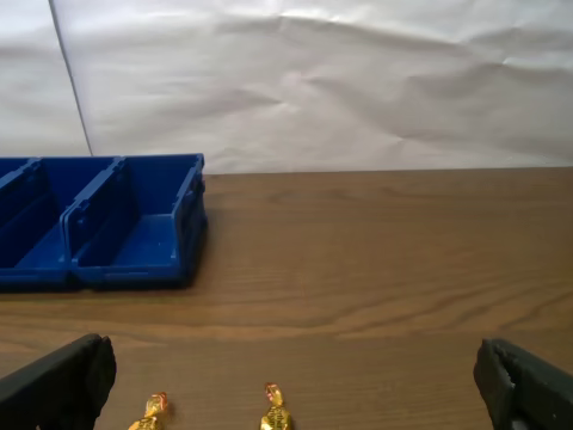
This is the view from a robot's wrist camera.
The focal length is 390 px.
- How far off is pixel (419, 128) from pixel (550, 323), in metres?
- around 0.344 m
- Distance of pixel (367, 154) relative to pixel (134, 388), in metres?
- around 0.455 m
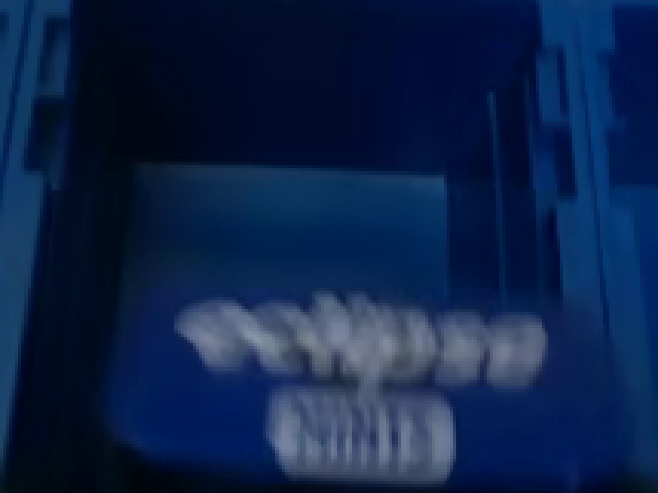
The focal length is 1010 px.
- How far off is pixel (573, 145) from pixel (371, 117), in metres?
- around 0.064 m
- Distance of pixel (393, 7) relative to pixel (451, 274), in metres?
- around 0.078 m
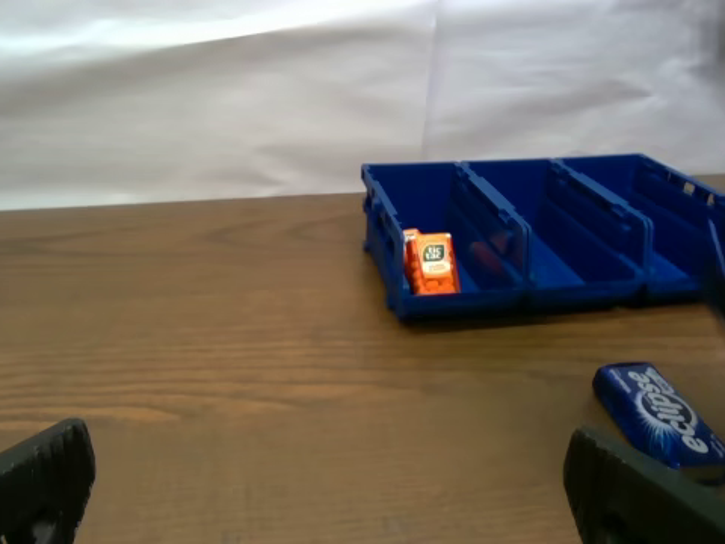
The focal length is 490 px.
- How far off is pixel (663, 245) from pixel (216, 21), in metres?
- around 0.500 m
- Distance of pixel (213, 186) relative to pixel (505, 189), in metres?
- around 0.335 m
